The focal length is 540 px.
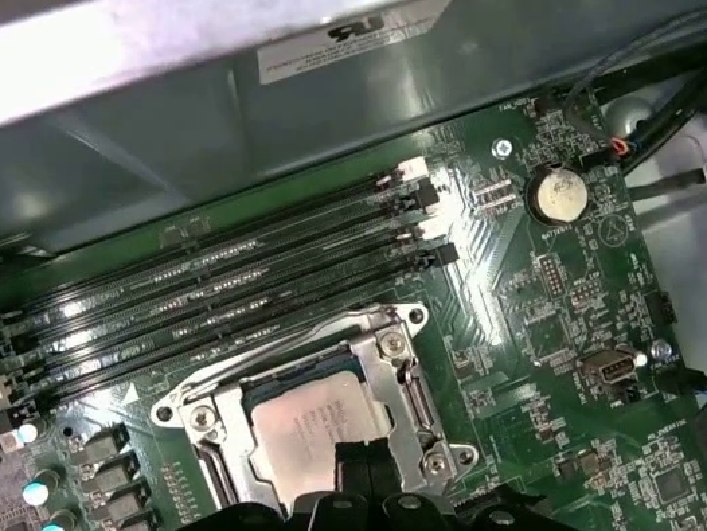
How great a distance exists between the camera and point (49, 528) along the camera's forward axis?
167 millimetres

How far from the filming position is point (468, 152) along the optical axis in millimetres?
198

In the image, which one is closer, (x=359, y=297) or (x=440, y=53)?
(x=440, y=53)

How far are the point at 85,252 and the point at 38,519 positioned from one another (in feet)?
0.300

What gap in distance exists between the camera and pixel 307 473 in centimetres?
18.2

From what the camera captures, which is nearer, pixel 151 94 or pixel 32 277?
pixel 151 94

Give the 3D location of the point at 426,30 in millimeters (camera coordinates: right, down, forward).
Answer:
(12, -39, 89)

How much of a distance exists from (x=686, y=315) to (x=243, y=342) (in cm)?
18.4

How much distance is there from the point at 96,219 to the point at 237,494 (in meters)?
0.102

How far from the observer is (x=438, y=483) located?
7.60 inches

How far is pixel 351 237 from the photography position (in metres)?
0.188

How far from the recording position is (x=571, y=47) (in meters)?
0.154

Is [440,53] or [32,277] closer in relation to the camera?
[440,53]

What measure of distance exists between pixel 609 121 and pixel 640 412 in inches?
4.65

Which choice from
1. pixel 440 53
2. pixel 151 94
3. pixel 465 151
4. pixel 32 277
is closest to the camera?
pixel 151 94

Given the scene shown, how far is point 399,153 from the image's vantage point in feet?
0.630

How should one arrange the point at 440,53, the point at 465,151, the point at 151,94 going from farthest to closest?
the point at 465,151
the point at 440,53
the point at 151,94

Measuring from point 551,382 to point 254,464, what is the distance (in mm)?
114

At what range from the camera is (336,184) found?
18.8cm

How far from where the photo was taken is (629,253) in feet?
0.688

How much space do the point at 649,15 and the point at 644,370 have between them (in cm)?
13.1

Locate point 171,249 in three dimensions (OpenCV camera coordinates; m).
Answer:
(-0.062, -0.006, 0.179)

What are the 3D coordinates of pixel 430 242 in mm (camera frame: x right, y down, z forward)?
(26, -8, 184)
